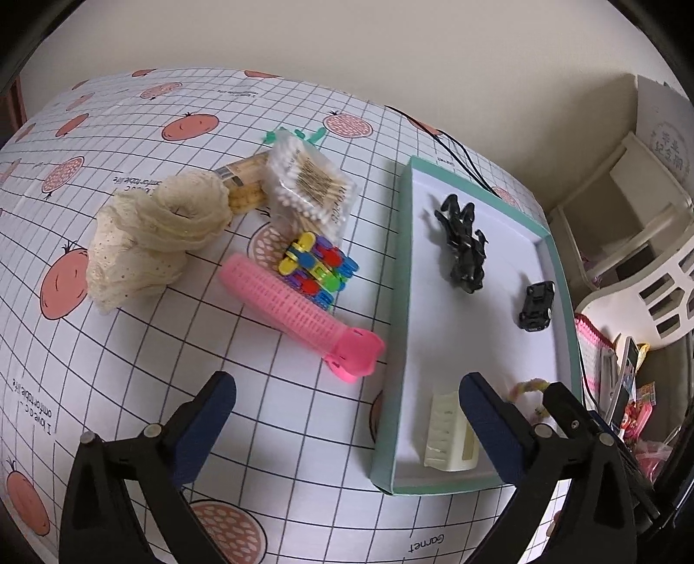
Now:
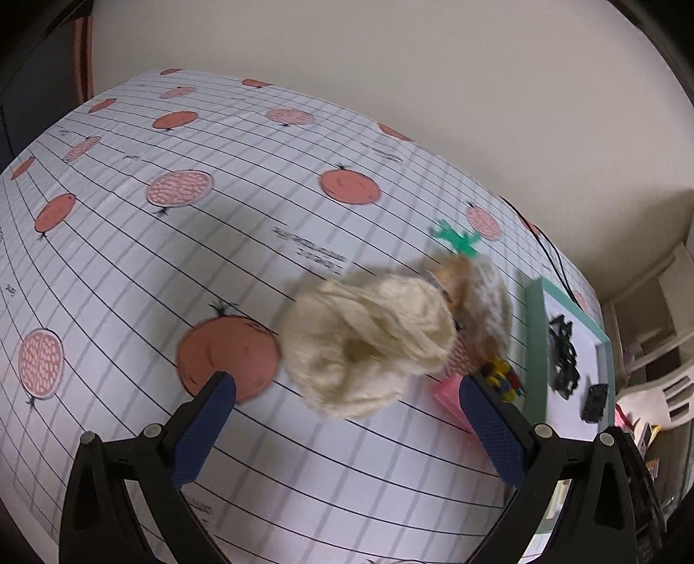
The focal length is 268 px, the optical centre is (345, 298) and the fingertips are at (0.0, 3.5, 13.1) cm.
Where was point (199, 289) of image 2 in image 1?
[59, 238]
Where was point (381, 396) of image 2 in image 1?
[133, 277]
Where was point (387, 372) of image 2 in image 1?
[138, 253]
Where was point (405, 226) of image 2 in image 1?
[234, 142]
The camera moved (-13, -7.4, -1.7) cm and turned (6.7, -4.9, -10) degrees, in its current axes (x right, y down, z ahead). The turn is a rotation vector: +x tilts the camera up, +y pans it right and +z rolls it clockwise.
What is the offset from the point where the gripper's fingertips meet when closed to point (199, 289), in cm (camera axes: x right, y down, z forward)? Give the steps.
Match in image 1: (59, 238)
Lens distortion: too large to triangulate
Depth: about 17.3 cm
Right of the camera: about -10.6 cm
Down from the camera: about -0.7 cm
From the fingertips = (right, down, depth) - fingertips = (-10.6, -0.7, 17.3) - (0.0, 3.5, 13.1) = (-10.6, -4.2, 4.2) cm
Between the fingers? no
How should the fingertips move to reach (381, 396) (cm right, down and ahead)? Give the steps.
Match in image 1: (133, 277)
Lens distortion: too large to triangulate
Depth: about 14.6 cm
Right of the camera: about 2.1 cm
Down from the camera: about 5.7 cm
From the fingertips = (right, down, depth) - fingertips = (2.1, 5.7, 14.6) - (0.0, 3.5, 13.1) = (2.1, 2.2, 1.5) cm
Between the fingers? no
